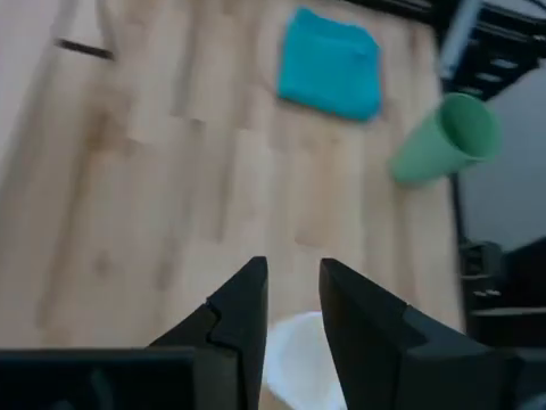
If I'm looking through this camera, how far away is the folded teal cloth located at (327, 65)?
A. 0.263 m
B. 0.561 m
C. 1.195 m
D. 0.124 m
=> B
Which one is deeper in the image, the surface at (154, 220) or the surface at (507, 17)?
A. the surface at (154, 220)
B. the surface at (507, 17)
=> B
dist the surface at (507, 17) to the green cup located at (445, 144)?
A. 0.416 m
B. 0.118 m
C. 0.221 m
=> A
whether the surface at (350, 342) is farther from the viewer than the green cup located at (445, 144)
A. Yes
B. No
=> B
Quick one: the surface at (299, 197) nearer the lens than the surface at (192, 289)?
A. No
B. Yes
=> A
